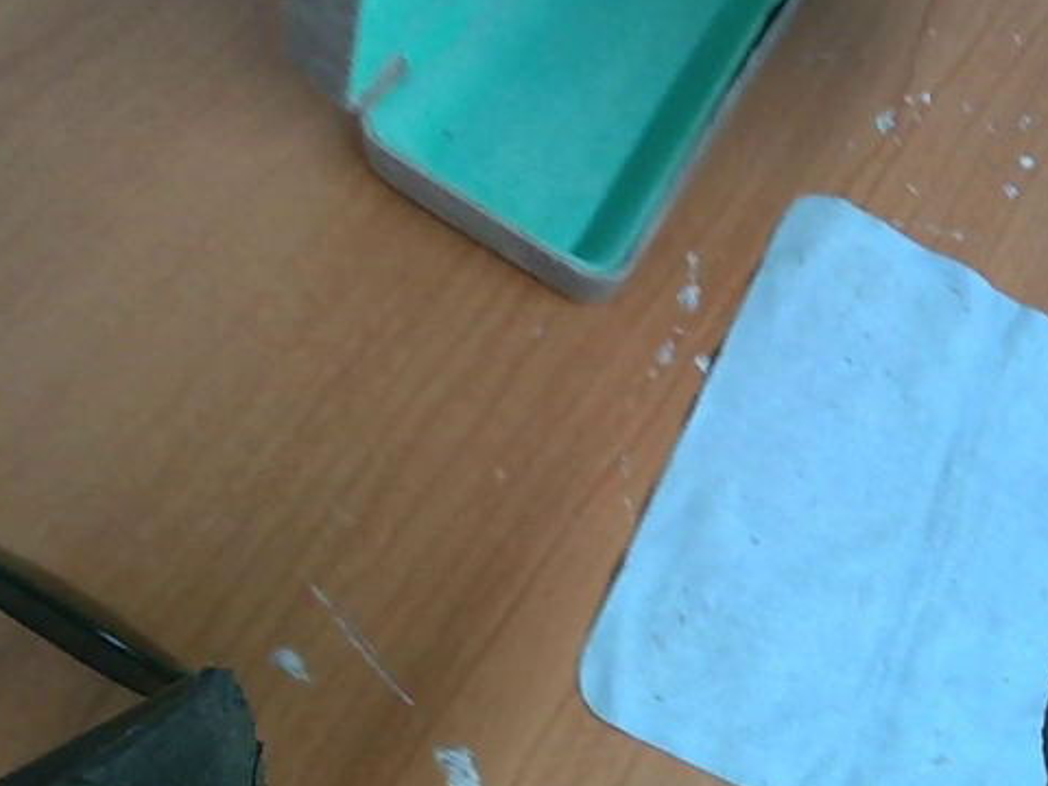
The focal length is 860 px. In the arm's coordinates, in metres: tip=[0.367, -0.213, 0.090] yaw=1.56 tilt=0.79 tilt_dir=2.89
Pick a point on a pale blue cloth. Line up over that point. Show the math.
Pale blue cloth: pixel (926, 501)
Going straight down, the gripper lands at: (554, 715)
Offset right in the picture ≈ 0.086 m
Offset up in the picture ≈ 0.048 m
Picture right, in the arm's axes = (cos(yaw), sin(yaw)) = (cos(1.56), sin(1.56)) = (0.011, 1.000)
Picture up, in the arm's axes = (-sin(yaw), cos(yaw)) = (-1.000, 0.011)
Move = offset right × picture right + offset up × picture up = 0.086 × (0.011, 1.000) + 0.048 × (-1.000, 0.011) = (-0.047, 0.087) m
Target = tip + move = (0.367, -0.213) + (-0.047, 0.087) = (0.320, -0.126) m
Distance to move = √((-0.047)² + 0.087²) = 0.099 m
Already lined up (within 0.02 m)? 0.099 ≥ 0.02, so no
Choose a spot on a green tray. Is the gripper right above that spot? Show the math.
Green tray: pixel (538, 46)
Going straight down, the gripper lands at: (554, 715)
Offset right in the picture ≈ -0.011 m
Offset up in the picture ≈ 0.157 m
Picture right, in the arm's axes = (cos(yaw), sin(yaw)) = (cos(1.56), sin(1.56)) = (0.011, 1.000)
Picture up, in the arm's axes = (-sin(yaw), cos(yaw)) = (-1.000, 0.011)
Move = offset right × picture right + offset up × picture up = -0.011 × (0.011, 1.000) + 0.157 × (-1.000, 0.011) = (-0.157, -0.009) m
Target = tip + move = (0.367, -0.213) + (-0.157, -0.009) = (0.210, -0.222) m
Distance to move = √((-0.157)² + (-0.009)²) = 0.157 m
Lined up (within 0.02 m)? 0.157 ≥ 0.02, so no
